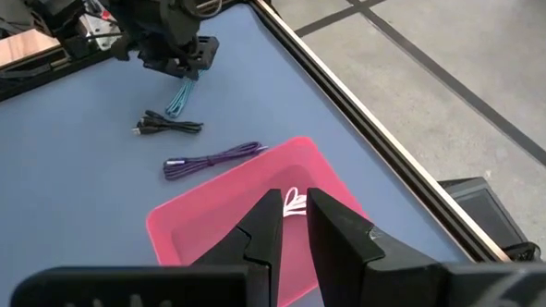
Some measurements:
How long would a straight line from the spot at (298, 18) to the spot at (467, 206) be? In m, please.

About 1.508 m.

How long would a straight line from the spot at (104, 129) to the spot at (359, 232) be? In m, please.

About 0.567 m.

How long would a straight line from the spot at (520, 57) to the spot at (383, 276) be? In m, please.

About 2.224 m.

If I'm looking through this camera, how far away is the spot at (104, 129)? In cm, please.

About 53.5 cm.

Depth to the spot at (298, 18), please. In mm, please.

About 1886 mm.

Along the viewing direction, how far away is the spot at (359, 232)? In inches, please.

About 2.8 in.

